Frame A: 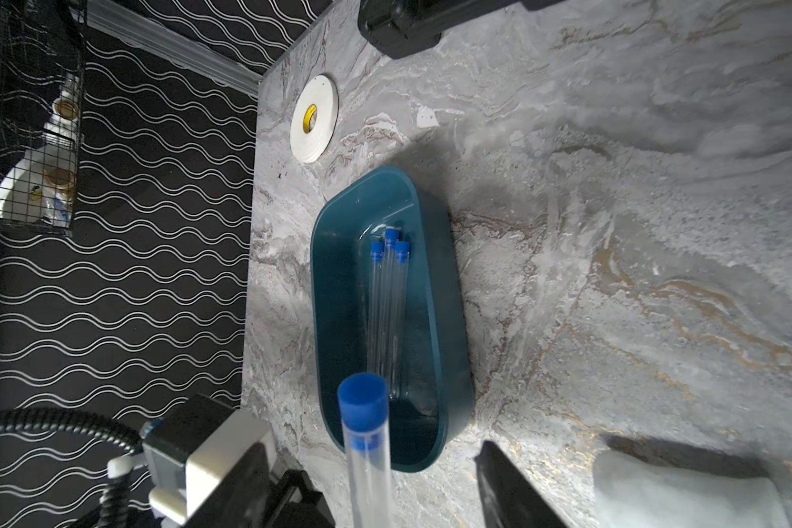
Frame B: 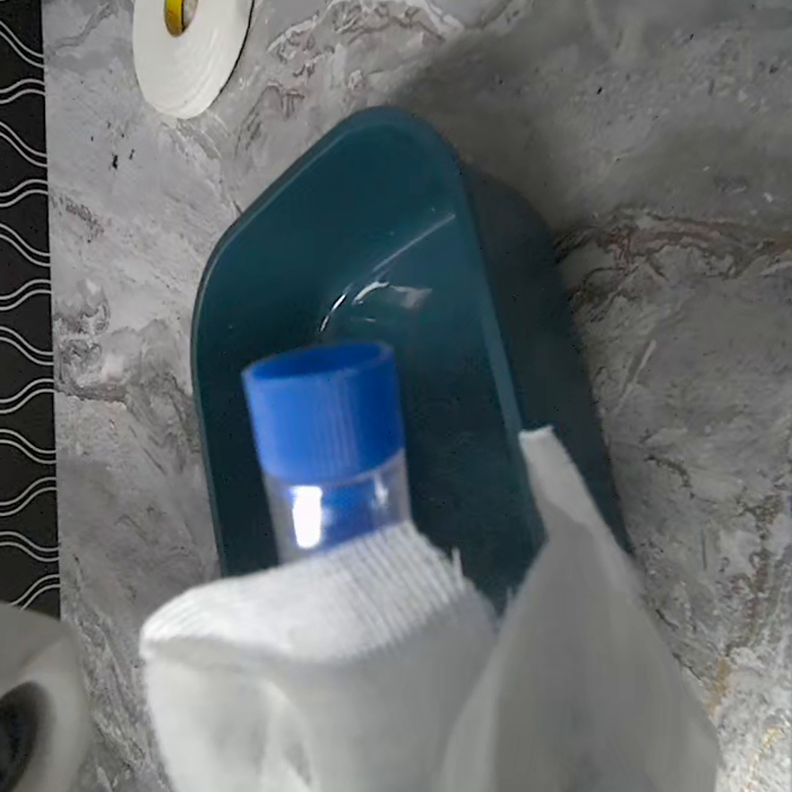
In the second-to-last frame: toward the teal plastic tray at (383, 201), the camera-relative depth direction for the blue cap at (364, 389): farther
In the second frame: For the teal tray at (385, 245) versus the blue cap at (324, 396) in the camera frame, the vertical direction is up.
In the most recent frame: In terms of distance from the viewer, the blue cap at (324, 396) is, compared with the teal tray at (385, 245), closer.
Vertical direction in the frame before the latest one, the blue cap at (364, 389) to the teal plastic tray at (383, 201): up.
